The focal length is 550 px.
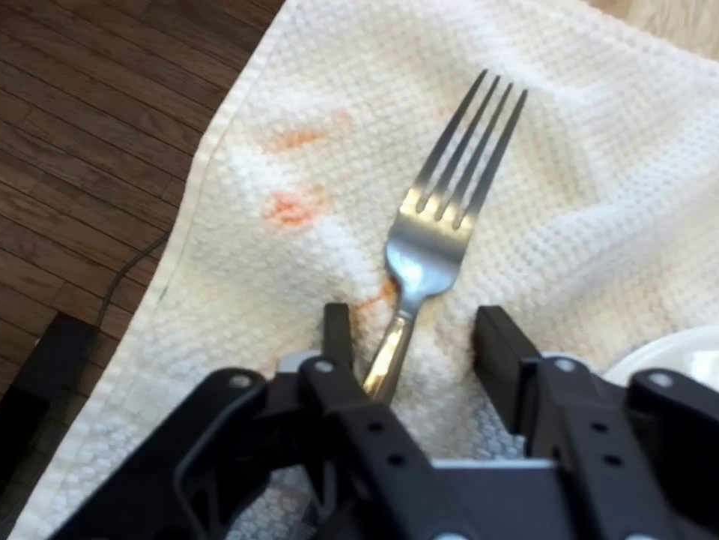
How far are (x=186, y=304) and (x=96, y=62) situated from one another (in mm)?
1214

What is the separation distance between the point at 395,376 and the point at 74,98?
3.977 feet

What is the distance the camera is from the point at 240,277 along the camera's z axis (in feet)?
0.576

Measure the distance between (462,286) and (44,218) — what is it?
43.57 inches

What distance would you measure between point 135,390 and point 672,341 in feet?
0.569

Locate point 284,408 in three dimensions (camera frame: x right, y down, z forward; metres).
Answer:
(-0.016, 0.030, 0.117)

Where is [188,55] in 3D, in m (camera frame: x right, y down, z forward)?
(-0.388, -0.485, 1.221)

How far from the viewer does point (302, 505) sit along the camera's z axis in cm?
16.2

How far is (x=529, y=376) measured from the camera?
135 millimetres

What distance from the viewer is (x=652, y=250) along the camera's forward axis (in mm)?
204

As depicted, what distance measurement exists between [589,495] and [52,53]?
1.367m

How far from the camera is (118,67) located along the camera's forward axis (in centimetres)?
117.5

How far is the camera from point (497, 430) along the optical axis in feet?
0.589

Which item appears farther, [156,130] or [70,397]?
[156,130]

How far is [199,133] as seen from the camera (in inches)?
46.71

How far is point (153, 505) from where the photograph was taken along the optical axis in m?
0.082

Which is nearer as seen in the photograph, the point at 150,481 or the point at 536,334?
the point at 150,481

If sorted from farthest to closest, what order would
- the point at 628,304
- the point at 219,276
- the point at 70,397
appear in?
the point at 70,397
the point at 628,304
the point at 219,276

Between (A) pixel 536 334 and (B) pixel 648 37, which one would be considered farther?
(B) pixel 648 37

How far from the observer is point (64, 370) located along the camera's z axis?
0.911 metres

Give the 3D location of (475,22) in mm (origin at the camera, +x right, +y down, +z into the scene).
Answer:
(44, -95, 215)

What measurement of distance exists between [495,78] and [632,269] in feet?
0.277

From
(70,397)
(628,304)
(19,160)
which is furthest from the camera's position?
(19,160)
